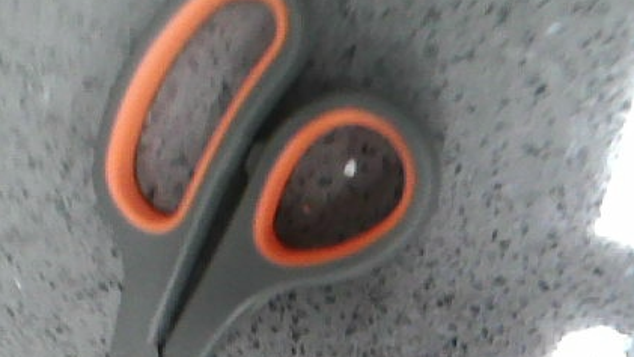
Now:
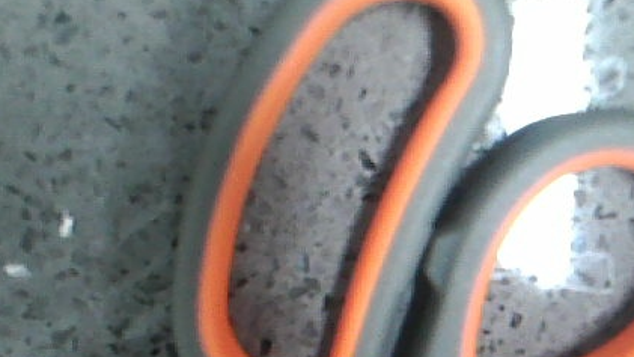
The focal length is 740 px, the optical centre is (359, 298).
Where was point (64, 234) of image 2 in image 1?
[43, 100]
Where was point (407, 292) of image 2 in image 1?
[231, 174]
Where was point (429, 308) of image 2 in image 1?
[241, 185]
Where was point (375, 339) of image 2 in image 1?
[206, 198]
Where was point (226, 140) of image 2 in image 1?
[135, 57]
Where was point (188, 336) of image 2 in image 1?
[98, 173]
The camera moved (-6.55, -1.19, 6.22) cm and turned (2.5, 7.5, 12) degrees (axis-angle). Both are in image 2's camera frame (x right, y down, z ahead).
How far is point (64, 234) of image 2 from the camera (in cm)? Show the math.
Match in image 1: (43, 100)
Lens distortion: small
Without the rotation = (43, 100) rotated by (-2.5, -7.5, -12) degrees = (-109, 206)
Parallax in x = -109 - 64 = -173 px
Pixels from centre = -109 - 359 = -468 px
Depth = (focal length * move right - pixels from centre * move ahead) / parallax = (740 * (-6.55) - (-468) * 6.22) / (-173) = (-4847 - (-2910.96)) / (-173) = -1936.04 / (-173) = 11.2 cm
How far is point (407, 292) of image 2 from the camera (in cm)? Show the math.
Match in image 1: (231, 174)
Lens distortion: small
Without the rotation = (231, 174) rotated by (-2.5, -7.5, -12) degrees = (109, 244)
Parallax in x = 109 - 407 = -298 px
Pixels from centre = 109 - 359 = -250 px
Depth = (focal length * move right - pixels from centre * move ahead) / parallax = (740 * (-6.55) - (-250) * 6.22) / (-298) = (-4847 - (-1555)) / (-298) = -3292 / (-298) = 11.0 cm
